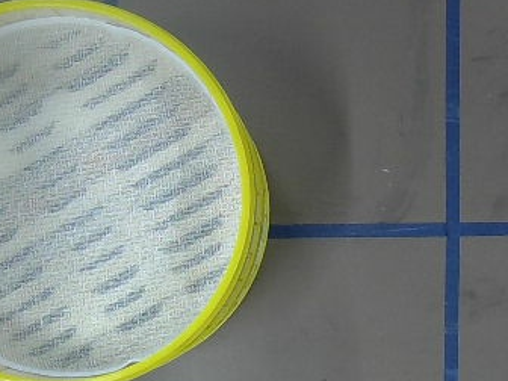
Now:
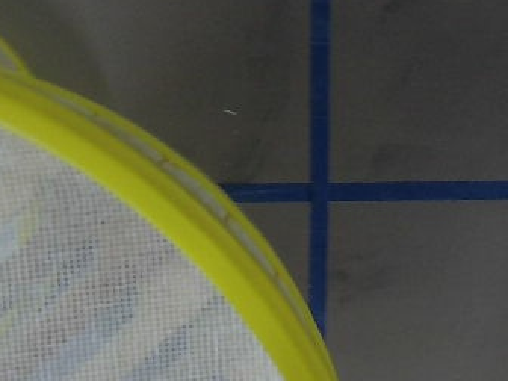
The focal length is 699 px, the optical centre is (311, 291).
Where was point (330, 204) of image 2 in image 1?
[461, 238]
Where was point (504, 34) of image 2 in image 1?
out of view
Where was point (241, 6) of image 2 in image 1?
[396, 97]
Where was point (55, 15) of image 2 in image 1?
[264, 105]
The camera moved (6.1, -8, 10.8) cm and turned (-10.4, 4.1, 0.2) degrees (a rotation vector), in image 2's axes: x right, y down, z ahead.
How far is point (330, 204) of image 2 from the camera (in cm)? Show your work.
Match in image 1: (461, 238)
Lens distortion: small
Corrected for the turn = (461, 238) rotated by (10.4, -4.1, -0.2) degrees = (413, 108)
Parallax in y = 108 - 204 = -96 px
Pixels from centre = 108 - 291 = -183 px
Depth = (focal length * move down - pixels from centre * move ahead) / parallax = (699 * (-8) - (-183) * 10.8) / (-96) = (-5592 - (-1976.4)) / (-96) = -3615.6 / (-96) = 37.7 cm
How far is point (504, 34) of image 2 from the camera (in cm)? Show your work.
Match in image 1: out of view, so can't triangulate
Estimated depth ≈ 36.4 cm
